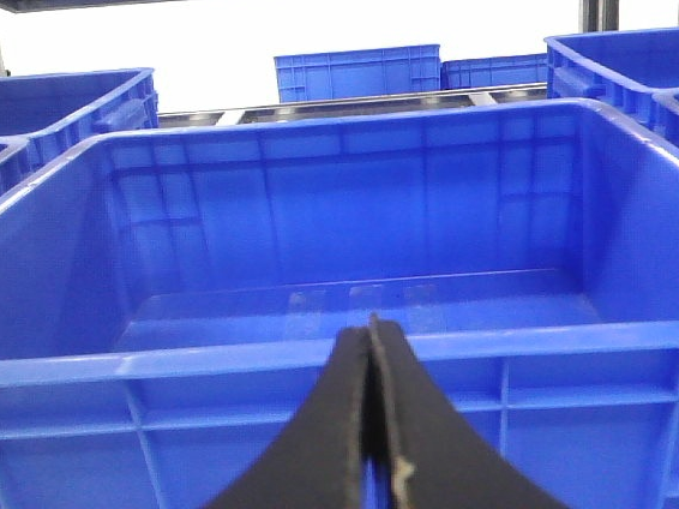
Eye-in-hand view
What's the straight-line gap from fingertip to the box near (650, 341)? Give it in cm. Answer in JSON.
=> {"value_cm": 13.3}
